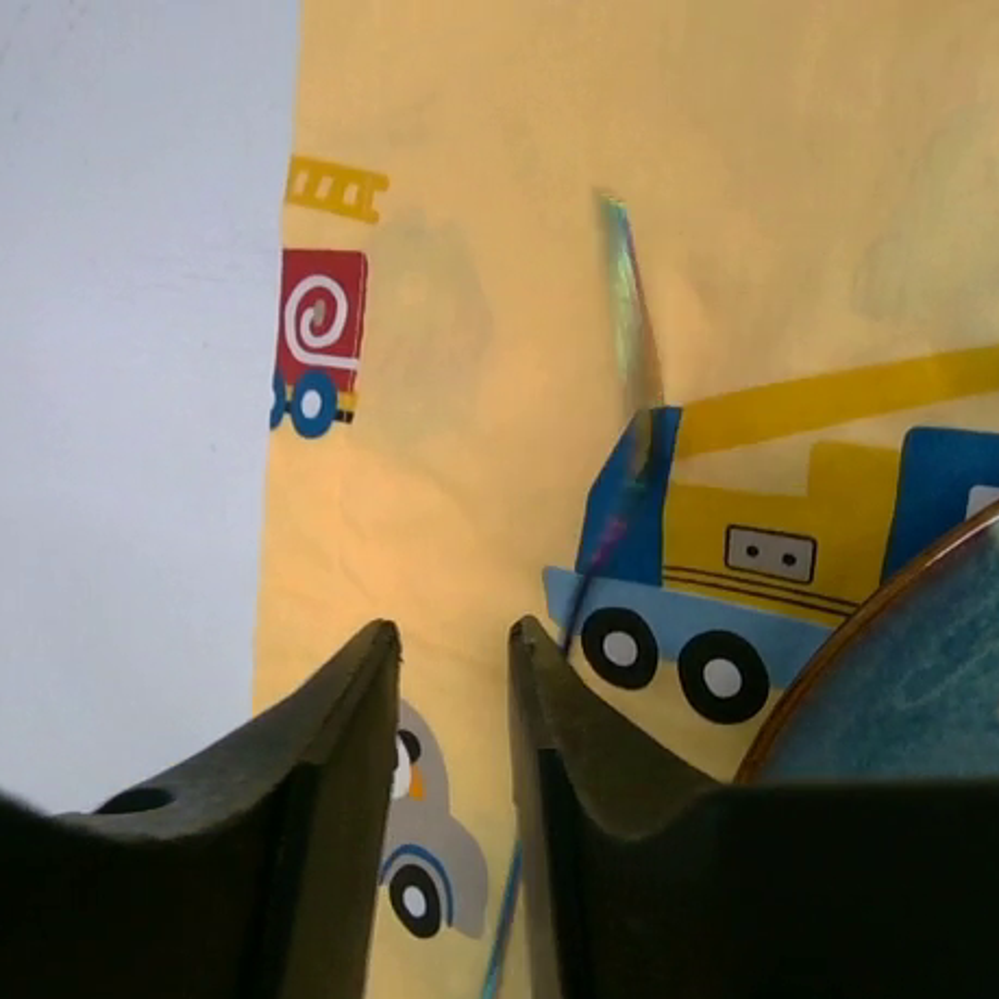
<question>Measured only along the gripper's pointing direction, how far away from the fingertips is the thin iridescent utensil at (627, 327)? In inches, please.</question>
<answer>Approx. 2.5 in.</answer>
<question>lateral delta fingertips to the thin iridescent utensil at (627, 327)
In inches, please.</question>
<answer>Something like 1.4 in to the right.</answer>
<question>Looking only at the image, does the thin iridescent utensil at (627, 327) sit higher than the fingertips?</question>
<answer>Yes.</answer>
